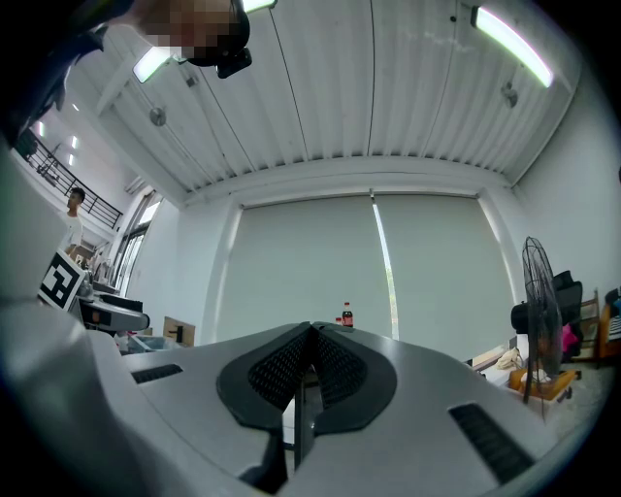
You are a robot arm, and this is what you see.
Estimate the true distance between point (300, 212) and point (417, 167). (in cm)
roughly 154.2 cm

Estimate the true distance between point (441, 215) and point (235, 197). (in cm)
roughly 257.7 cm

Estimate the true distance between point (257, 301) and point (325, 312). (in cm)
roughly 65.6 cm

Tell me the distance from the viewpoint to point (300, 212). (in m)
Around 1.670 m.

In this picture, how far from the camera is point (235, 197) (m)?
That's 1.739 m.

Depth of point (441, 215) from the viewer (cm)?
Point (441, 215) sits about 137.2 cm away.

